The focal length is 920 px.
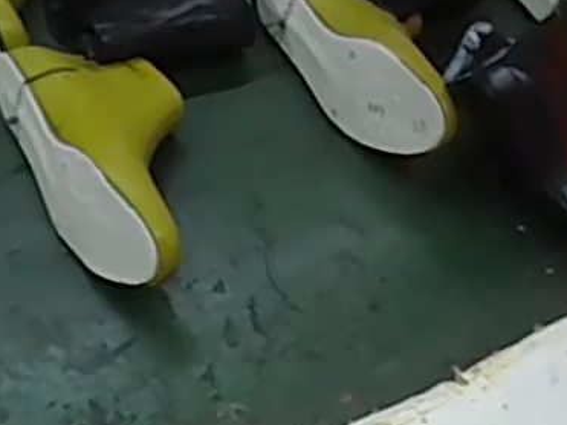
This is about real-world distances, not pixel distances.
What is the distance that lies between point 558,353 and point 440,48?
329mm

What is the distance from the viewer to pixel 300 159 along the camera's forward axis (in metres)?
0.723

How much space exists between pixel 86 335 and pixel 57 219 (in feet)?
0.303

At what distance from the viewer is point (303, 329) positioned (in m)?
0.602

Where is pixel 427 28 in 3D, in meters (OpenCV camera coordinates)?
(0.125, -0.160, 0.795)

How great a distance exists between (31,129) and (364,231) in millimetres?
249

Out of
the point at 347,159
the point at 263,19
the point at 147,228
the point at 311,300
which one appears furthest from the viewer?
the point at 263,19

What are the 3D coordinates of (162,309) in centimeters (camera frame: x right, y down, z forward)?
(-8.0, 6.5, 61.6)

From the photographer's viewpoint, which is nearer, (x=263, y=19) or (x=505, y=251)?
(x=505, y=251)

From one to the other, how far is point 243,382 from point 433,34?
0.375m

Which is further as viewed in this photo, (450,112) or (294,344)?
(450,112)

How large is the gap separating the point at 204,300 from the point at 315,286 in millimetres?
76

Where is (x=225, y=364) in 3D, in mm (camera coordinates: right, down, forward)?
(-37, 97, 585)

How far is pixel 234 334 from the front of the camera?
60.2cm

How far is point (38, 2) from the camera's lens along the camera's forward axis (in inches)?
30.38

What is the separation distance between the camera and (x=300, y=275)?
0.633 meters

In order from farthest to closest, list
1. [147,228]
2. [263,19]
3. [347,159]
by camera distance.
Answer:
[263,19] > [347,159] > [147,228]

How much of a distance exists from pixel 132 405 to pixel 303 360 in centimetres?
11.0

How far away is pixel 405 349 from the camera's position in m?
0.604

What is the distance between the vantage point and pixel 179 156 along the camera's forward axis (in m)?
0.728

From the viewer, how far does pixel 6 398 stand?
1.843 ft

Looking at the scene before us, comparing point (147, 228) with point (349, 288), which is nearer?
point (147, 228)

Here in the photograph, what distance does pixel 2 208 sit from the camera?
663 millimetres
